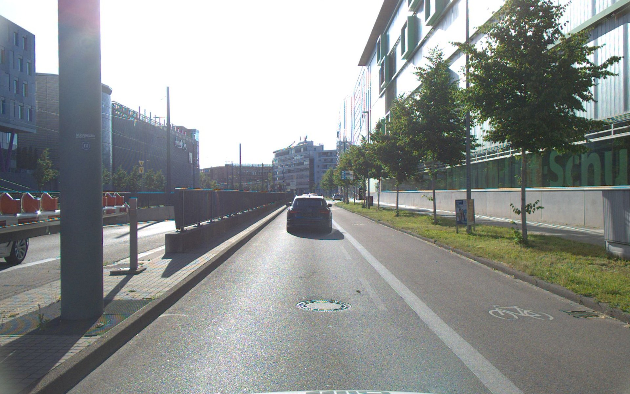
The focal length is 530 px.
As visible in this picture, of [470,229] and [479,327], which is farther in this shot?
[470,229]

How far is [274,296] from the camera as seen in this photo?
7835 millimetres

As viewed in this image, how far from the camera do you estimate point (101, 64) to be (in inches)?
246

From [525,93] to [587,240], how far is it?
163 inches

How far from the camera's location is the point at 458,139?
22737 millimetres

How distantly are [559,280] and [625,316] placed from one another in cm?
209

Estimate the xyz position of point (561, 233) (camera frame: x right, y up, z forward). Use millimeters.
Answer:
(7334, -1162, 16119)

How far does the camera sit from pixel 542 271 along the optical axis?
9622 mm

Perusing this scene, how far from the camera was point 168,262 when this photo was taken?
10464 millimetres

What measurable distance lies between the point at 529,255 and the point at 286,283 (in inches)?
221

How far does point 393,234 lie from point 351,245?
4.18 meters

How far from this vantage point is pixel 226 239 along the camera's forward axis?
51.1 ft

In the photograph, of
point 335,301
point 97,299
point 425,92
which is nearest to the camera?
point 97,299

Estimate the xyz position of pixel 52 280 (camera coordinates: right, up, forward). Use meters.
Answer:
(-4.37, -1.35, 8.67)

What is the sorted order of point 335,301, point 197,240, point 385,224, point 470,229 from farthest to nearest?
point 385,224
point 470,229
point 197,240
point 335,301

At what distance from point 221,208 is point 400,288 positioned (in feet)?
37.2

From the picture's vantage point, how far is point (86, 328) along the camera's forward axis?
5.53 meters

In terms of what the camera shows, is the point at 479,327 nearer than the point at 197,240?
Yes

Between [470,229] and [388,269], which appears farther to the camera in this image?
[470,229]

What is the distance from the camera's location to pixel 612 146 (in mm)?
24492

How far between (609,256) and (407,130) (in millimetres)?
12639

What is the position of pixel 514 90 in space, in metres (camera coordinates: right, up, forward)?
(5.28, 2.68, 14.38)

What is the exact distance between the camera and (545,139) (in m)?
13.1
